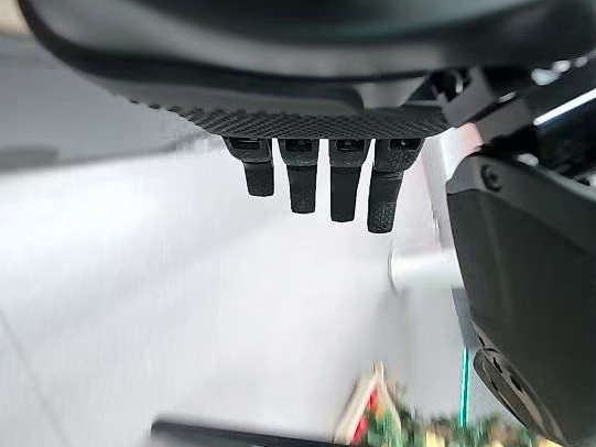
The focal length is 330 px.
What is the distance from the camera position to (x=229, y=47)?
0.167 feet

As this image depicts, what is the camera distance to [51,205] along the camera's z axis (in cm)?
58.0

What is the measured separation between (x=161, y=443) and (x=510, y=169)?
0.778 meters

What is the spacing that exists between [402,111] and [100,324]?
2.214ft

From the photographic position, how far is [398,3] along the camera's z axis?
43 millimetres

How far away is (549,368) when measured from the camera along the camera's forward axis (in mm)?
63

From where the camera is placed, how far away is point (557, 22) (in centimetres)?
4.3

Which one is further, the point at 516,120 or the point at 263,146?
the point at 263,146

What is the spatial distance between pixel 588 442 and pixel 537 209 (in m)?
0.053

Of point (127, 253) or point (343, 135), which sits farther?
point (127, 253)

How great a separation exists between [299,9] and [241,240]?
0.911m

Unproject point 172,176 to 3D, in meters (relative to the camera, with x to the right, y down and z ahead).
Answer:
(-0.283, -0.107, 0.789)

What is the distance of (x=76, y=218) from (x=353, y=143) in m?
0.639

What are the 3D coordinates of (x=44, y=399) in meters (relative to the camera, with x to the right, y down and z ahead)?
(-0.377, 0.263, 0.511)

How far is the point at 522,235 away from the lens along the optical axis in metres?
0.057

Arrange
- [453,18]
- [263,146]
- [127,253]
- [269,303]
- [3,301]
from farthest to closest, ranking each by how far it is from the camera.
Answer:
[269,303]
[127,253]
[3,301]
[263,146]
[453,18]

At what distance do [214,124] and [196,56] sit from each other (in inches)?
1.27

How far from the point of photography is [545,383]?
0.215 feet

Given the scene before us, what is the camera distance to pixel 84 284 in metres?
0.596

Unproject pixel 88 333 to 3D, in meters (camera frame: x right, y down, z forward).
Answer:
(-0.352, 0.186, 0.582)

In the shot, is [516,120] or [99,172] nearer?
[516,120]

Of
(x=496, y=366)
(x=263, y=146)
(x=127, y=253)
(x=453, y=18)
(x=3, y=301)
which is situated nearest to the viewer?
(x=453, y=18)

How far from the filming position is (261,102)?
63mm
